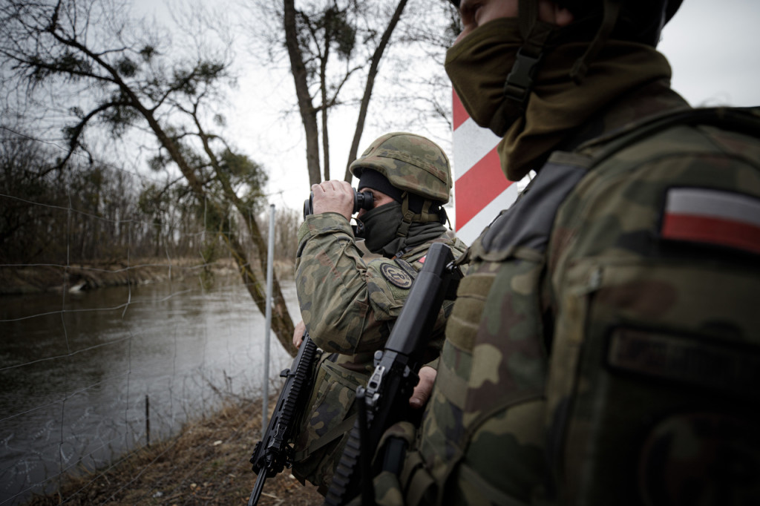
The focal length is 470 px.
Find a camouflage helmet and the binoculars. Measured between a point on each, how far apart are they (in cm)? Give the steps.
Camouflage helmet: at (409, 165), depth ≈ 134.1 cm
Binoculars: at (357, 202), depth ≈ 130.2 cm
Offset in the image plane ≈ 18.3 cm
Depth offset = 134.1 − 130.2 = 3.9 cm
Distance = √(offset in the image plane² + depth offset²) = √(18.3² + 3.9²) = 18.7 cm
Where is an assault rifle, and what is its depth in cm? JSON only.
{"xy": [284, 418], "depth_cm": 122.1}
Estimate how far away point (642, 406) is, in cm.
48.8
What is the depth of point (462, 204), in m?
1.655
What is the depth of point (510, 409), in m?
0.584
